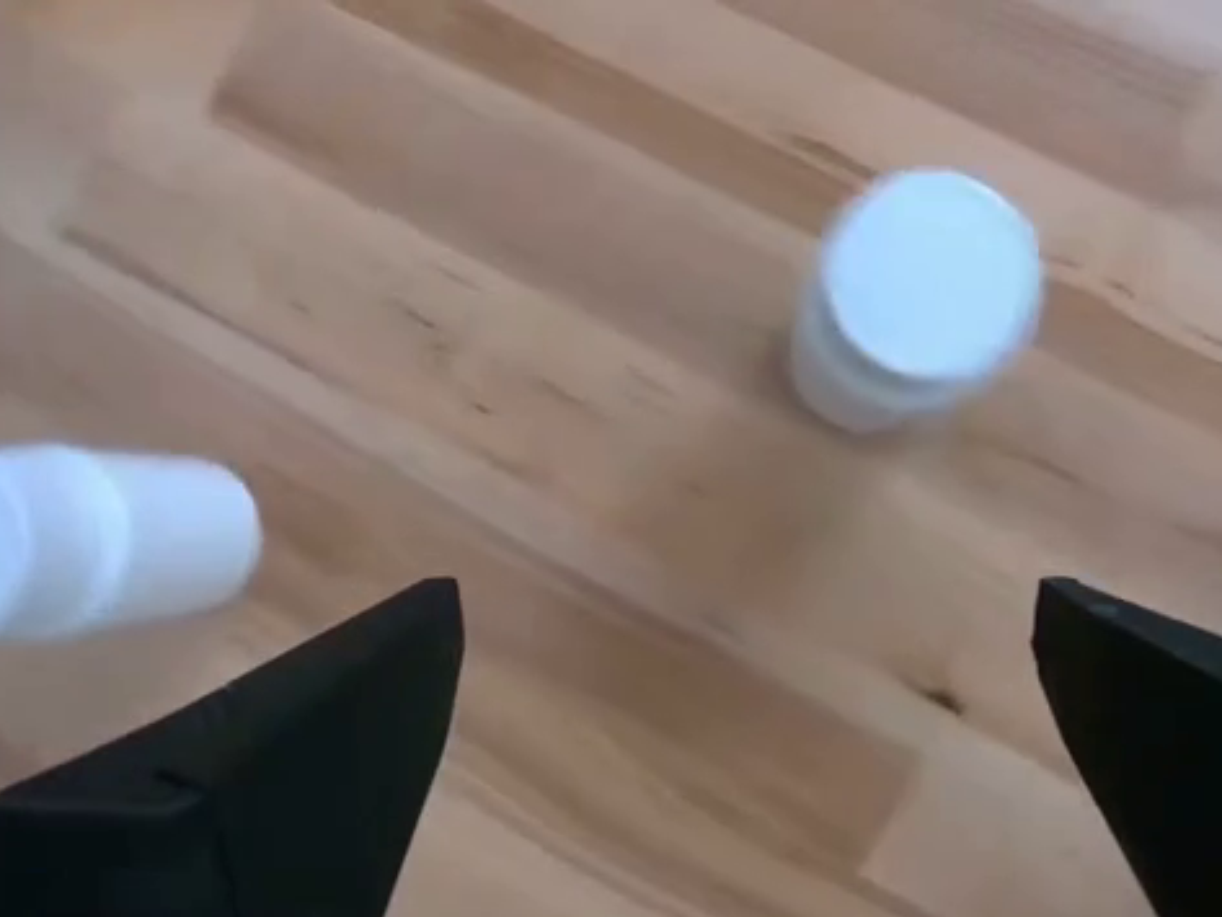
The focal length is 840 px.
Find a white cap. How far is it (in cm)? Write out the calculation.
Location: (933, 244)
Edges: (857, 202), (1011, 356)
Apparent size = sqrt((1011 - 857)**2 + (356 - 202)**2) = 218 px
Real size ~ 3.5 cm
Distance from the camera = focal length * real size / apparent size = 840 * 3.5 / 218 = 13.5 cm
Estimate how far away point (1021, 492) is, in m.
0.202
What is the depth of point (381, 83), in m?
0.220
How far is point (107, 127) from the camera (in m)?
0.225
